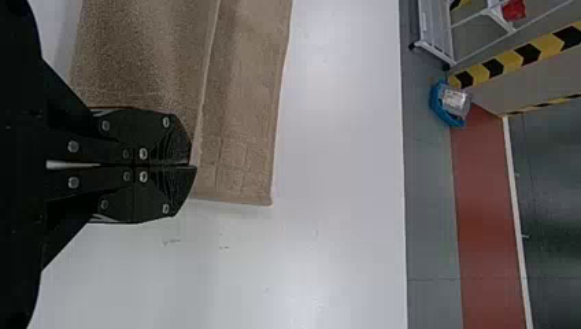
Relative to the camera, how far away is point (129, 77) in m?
0.23

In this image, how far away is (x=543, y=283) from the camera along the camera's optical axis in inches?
97.00

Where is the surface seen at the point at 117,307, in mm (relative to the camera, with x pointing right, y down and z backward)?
(-140, 114, -232)

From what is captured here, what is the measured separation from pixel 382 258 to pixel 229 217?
0.728ft

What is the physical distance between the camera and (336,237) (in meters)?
0.36

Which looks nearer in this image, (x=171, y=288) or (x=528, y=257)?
(x=171, y=288)

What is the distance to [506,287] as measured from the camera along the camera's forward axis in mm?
2126

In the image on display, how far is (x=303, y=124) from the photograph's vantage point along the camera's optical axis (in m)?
0.37

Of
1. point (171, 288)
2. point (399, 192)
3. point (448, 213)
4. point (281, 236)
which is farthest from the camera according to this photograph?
point (448, 213)

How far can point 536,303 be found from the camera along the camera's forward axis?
233.5 centimetres

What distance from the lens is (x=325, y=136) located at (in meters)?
0.38

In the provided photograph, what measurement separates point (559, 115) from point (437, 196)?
2.95 metres

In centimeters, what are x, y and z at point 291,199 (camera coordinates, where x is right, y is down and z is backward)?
(-0.4, 4.1, -33.7)

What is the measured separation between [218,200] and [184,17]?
0.537 feet

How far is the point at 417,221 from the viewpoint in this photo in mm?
1713

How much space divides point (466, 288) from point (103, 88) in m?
2.21

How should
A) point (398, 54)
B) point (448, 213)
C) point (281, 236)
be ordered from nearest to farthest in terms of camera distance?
point (281, 236) < point (398, 54) < point (448, 213)

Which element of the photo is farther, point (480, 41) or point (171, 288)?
point (480, 41)

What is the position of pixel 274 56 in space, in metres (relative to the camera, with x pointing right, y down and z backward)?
(-0.024, -0.125, -0.348)

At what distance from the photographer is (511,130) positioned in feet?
8.84

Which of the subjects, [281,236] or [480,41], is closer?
[281,236]

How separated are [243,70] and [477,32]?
91.90 inches

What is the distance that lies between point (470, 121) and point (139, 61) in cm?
256.0
